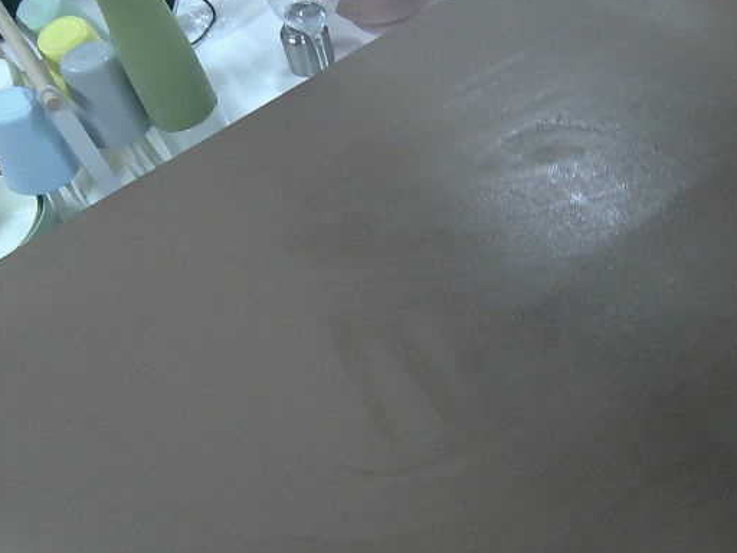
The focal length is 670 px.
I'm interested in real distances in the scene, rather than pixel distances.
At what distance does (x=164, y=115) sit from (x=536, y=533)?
49.3 centimetres

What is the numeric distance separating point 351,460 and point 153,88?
397 mm

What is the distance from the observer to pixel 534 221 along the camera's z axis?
50.7 centimetres

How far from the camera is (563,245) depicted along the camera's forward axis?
490 millimetres

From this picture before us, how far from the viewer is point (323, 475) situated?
0.423 m

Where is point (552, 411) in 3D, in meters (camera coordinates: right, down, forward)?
(0.114, 0.084, 0.423)

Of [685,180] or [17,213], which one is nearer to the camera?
[685,180]

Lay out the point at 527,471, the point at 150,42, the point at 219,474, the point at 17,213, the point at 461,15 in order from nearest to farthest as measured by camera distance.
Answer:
1. the point at 527,471
2. the point at 219,474
3. the point at 150,42
4. the point at 461,15
5. the point at 17,213

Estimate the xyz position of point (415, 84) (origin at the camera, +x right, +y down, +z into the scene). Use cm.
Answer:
(4.3, -17.6, 61.4)

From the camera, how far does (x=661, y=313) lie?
449 mm

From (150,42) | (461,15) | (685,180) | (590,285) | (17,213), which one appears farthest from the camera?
(17,213)

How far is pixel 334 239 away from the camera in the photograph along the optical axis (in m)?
0.529

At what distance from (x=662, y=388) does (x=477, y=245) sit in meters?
0.159

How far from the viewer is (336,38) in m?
0.793

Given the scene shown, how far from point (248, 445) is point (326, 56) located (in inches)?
19.00

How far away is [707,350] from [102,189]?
0.546 m

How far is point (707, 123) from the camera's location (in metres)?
0.533

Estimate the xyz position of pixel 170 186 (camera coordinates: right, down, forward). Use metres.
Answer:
(-0.177, -0.080, 0.592)

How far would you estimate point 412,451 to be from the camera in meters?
0.423

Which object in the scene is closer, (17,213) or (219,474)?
(219,474)

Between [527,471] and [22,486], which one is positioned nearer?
[527,471]

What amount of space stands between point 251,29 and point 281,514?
0.669 m

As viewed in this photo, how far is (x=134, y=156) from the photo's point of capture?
27.25 inches
